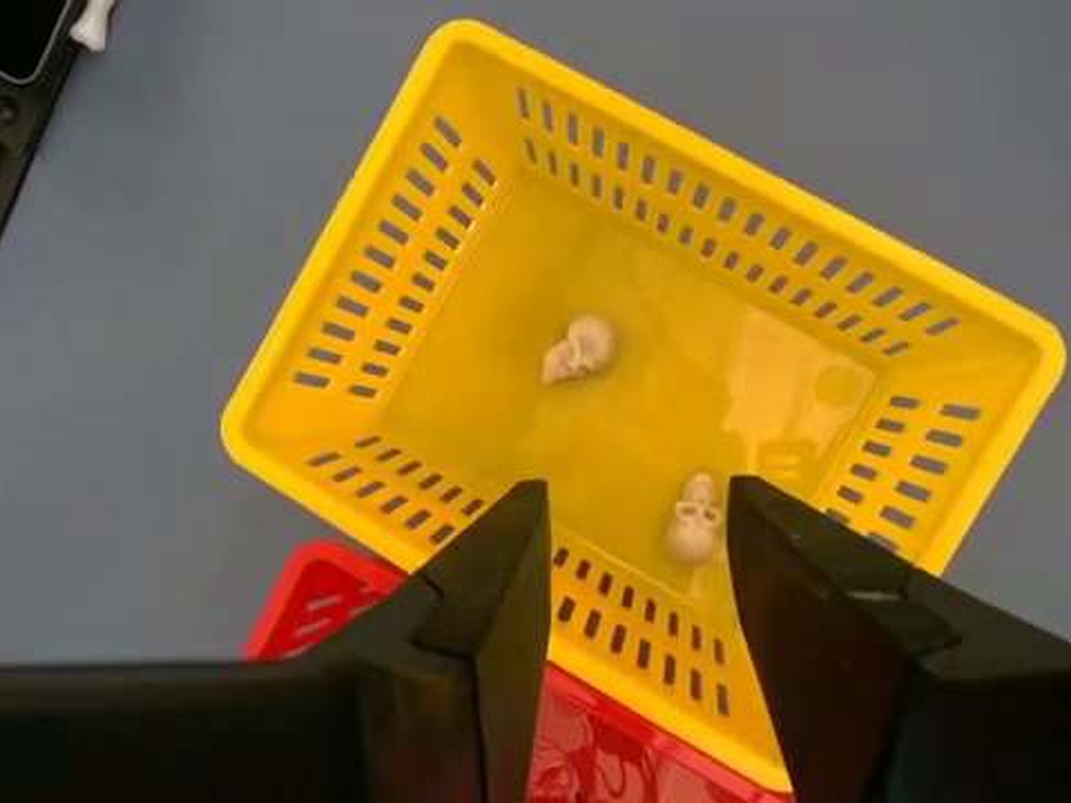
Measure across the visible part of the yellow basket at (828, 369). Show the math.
Real size ≈ 15.1 cm
Opposite edges: (329, 223), (932, 570)
Apparent size = sqrt((932 - 329)^2 + (570 - 223)^2) = 696 px
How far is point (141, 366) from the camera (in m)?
0.24
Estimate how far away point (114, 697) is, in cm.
3.4
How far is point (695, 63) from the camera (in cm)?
22.1
